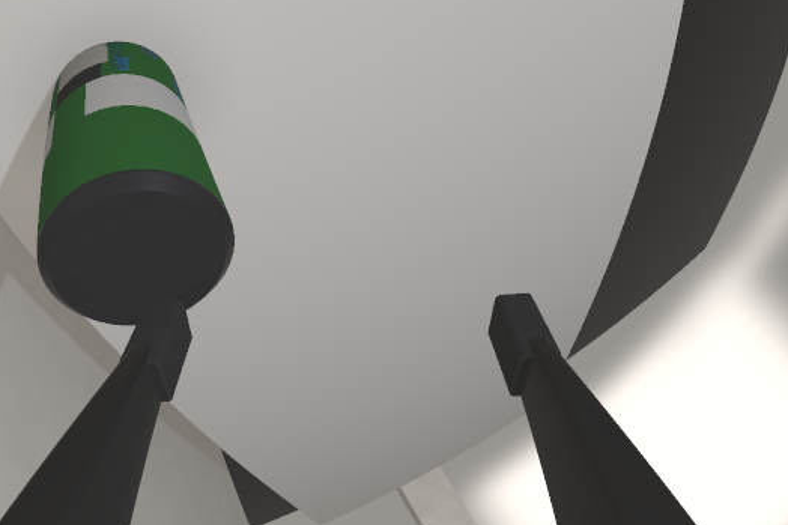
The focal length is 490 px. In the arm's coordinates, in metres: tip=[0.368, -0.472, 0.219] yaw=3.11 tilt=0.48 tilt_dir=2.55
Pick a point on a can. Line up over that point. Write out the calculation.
Can: pixel (127, 190)
Going straight down, the gripper lands at: (179, 24)
Gap right in the image ≈ -0.036 m
Gap up in the image ≈ -0.002 m
Image right, in the arm's axes = (cos(yaw), sin(yaw)) = (cos(3.11), sin(3.11)) = (-1.000, 0.032)
Image up, in the arm's axes = (-sin(yaw), cos(yaw)) = (-0.032, -1.000)
Move = gap right × image right + gap up × image up = -0.036 × (-1.000, 0.032) + (-0.002) × (-0.032, -1.000) = (0.036, 0.001) m
Goal = tip + move = (0.368, -0.472) + (0.036, 0.001) = (0.404, -0.471) m
Length of the move = √(0.036² + 0.001²) = 0.036 m
Lined up to begin with (within 0.02 m)? 0.036 ≥ 0.02, so no
